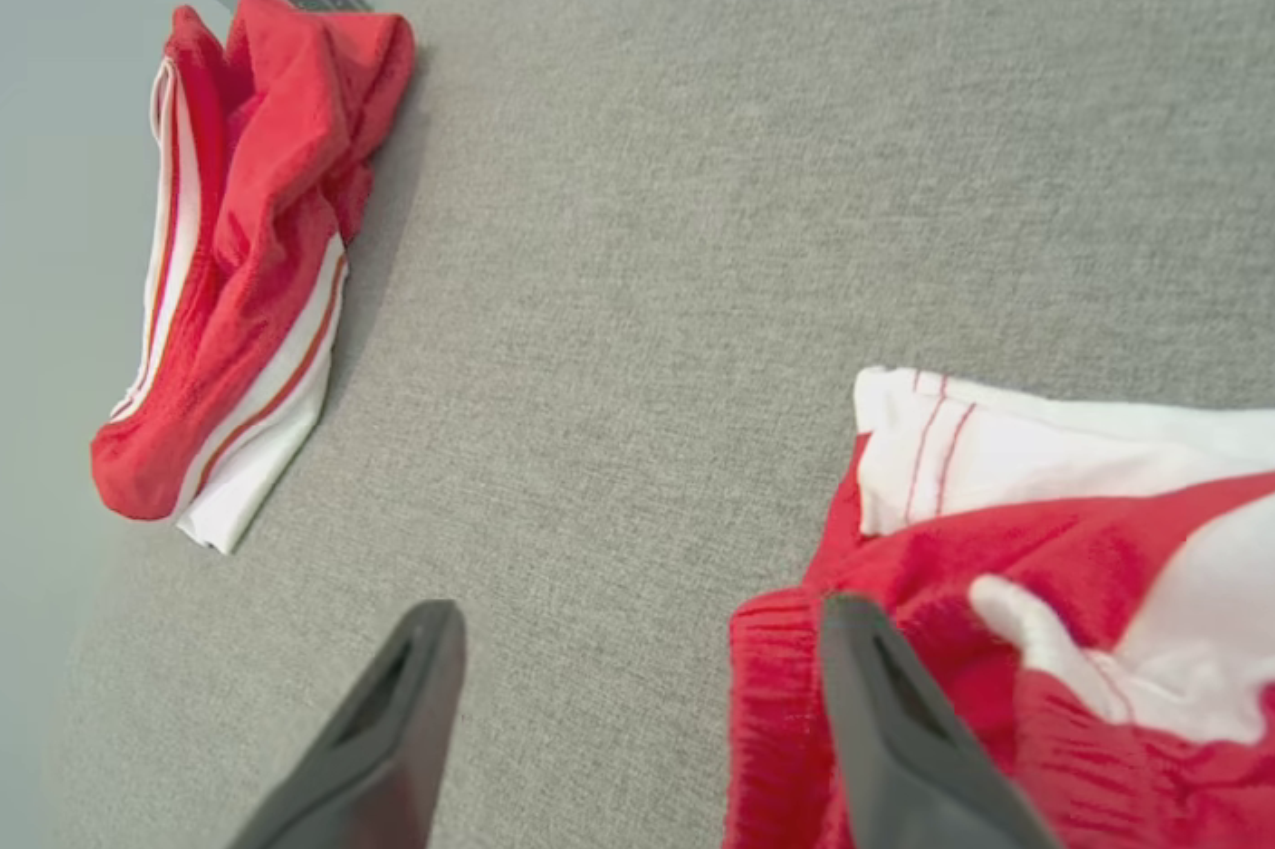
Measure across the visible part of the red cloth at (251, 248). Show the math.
True size: about 17.7 cm
Edges: (209, 473), (297, 9)
Size in the image = sqrt((297 - 209)^2 + (473 - 9)^2) = 472 px
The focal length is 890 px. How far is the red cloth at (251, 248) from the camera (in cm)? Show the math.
Depth = focal length * true size / size in the image = 890 * 17.7 / 472 = 33.4 cm
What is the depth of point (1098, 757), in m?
0.110
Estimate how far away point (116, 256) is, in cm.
82.0
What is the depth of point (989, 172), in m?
0.193
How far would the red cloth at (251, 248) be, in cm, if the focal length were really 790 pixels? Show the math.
Depth = focal length * true size / size in the image = 790 * 17.7 / 472 = 29.6 cm
